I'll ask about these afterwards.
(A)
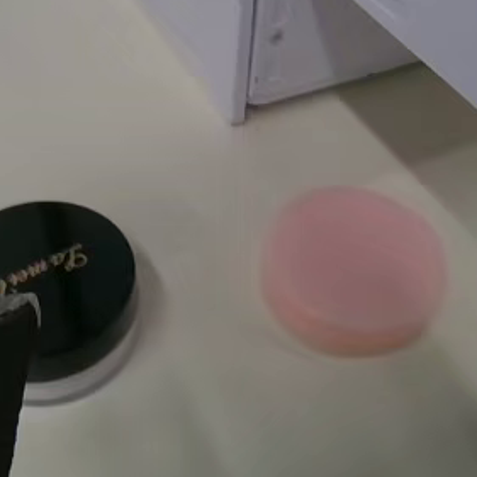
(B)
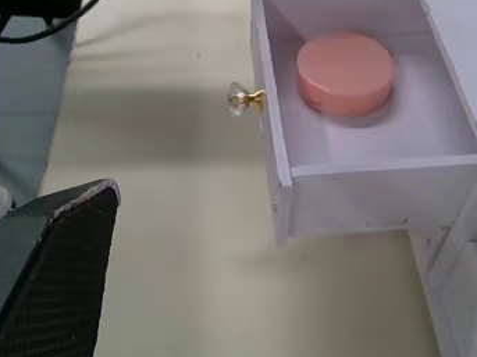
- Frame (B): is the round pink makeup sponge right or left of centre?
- right
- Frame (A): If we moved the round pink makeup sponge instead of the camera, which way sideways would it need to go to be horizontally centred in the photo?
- left
